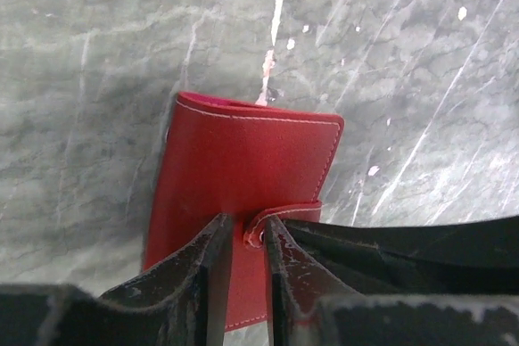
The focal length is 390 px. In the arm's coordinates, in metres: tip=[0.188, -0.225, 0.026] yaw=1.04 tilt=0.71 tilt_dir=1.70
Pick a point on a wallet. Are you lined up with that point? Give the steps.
Wallet: at (249, 153)
Going straight down, the gripper lands at: (237, 210)
Gap right in the picture ≈ 0.006 m
Gap up in the picture ≈ 0.024 m
Picture right, in the arm's axes = (cos(yaw), sin(yaw)) = (cos(1.04), sin(1.04)) = (0.506, 0.862)
Picture up, in the arm's axes = (-sin(yaw), cos(yaw)) = (-0.862, 0.506)
Move = gap right × picture right + gap up × picture up = 0.006 × (0.506, 0.862) + 0.024 × (-0.862, 0.506) = (-0.018, 0.017) m
Goal = tip + move = (0.188, -0.225) + (-0.018, 0.017) = (0.170, -0.208) m
Distance to move = √((-0.018)² + 0.017²) = 0.025 m
Lined up (within 0.02 m)? 0.025 ≥ 0.02, so no
